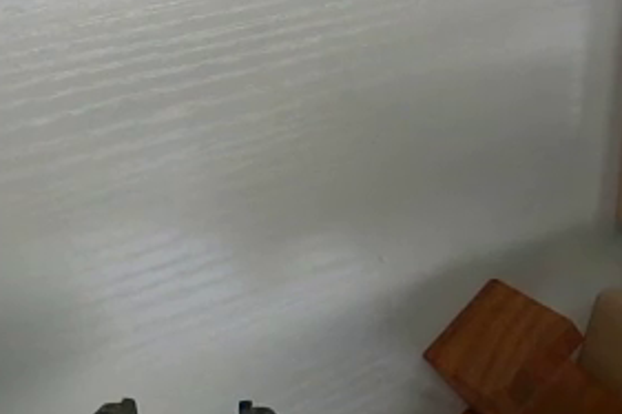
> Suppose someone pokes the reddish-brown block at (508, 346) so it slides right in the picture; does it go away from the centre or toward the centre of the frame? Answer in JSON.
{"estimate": "away from the centre"}
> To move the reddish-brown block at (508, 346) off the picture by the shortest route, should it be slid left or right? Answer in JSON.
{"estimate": "right"}
